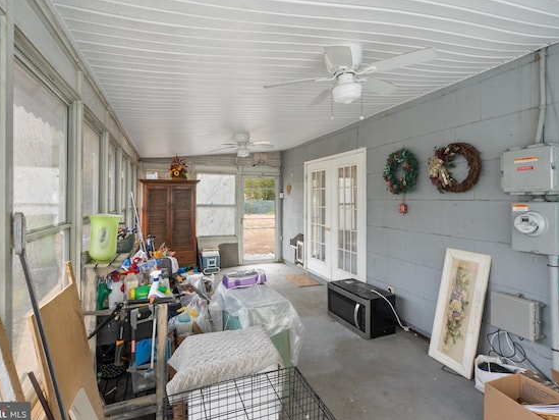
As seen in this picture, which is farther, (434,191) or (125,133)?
(125,133)

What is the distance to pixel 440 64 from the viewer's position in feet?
8.09

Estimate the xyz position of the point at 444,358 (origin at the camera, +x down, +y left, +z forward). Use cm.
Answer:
(138, -154, 281)

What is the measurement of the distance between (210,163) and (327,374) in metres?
5.23

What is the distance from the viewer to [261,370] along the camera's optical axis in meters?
1.59

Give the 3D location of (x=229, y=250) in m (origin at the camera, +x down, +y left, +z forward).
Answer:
(0.90, 1.11, 6.84)

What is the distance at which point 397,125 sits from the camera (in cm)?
362

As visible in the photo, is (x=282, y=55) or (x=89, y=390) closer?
(x=89, y=390)

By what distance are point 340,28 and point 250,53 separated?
65cm

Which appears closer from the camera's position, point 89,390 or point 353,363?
point 89,390

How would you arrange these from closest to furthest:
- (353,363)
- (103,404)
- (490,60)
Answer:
1. (103,404)
2. (490,60)
3. (353,363)

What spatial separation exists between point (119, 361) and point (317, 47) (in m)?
2.92

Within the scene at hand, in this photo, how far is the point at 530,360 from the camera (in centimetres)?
233

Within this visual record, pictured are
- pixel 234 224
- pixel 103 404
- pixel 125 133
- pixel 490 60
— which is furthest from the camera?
pixel 234 224

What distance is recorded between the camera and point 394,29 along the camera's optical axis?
6.15 ft

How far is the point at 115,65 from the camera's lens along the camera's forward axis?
7.54 ft

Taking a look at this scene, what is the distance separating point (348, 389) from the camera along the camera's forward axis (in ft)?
8.14

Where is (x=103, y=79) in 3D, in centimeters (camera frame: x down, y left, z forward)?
(-108, 145, 253)

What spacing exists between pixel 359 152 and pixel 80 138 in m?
3.35

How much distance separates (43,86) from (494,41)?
2872 mm

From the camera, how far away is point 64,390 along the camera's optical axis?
128cm

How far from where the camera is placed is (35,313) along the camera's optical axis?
3.51 feet

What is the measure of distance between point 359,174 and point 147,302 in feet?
10.6
